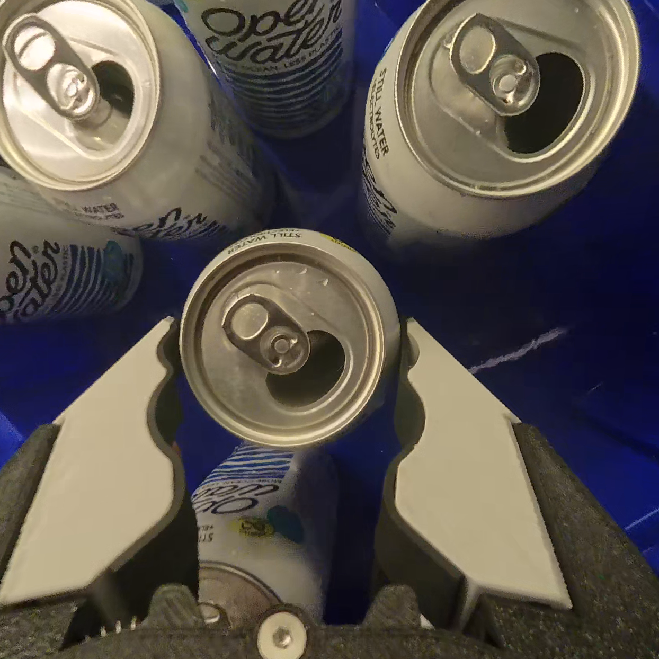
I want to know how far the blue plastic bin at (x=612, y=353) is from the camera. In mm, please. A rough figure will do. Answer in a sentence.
From the viewpoint of this photo, the blue plastic bin at (x=612, y=353) is 231 mm away.
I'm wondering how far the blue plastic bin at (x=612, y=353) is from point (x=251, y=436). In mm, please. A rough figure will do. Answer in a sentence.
Measured point to point, point (x=251, y=436) and the blue plastic bin at (x=612, y=353) are 200 mm apart.
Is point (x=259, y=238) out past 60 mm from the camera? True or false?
True
